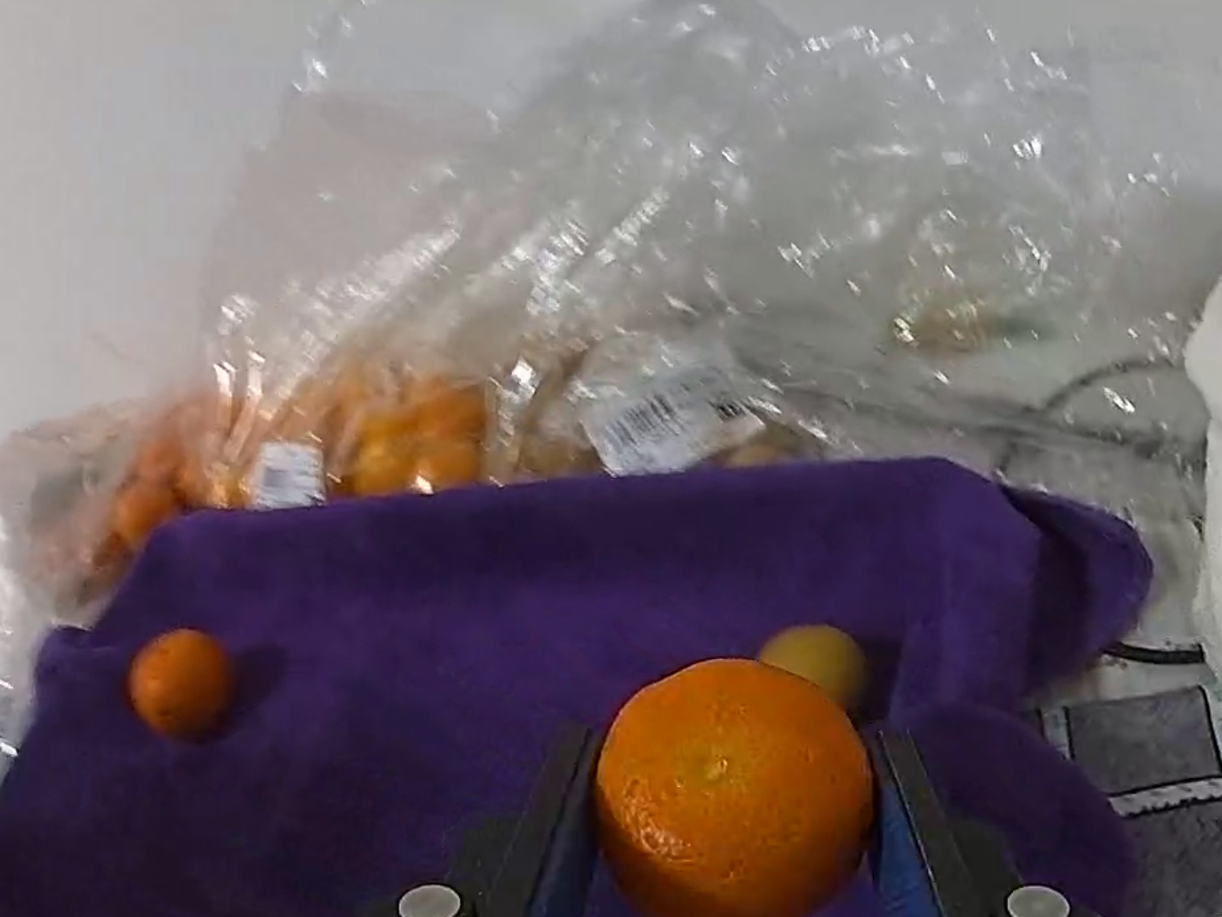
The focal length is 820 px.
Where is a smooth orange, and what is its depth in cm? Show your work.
Location: (734, 781)
Opposite edges: (595, 800), (872, 800)
Apparent size = 872 - 595 = 277 px
Actual size ≈ 3.7 cm
Distance = focal length * actual size / apparent size = 820 * 3.7 / 277 = 11.0 cm
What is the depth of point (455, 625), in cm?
25.7
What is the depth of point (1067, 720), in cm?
18.5
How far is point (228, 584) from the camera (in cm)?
28.0
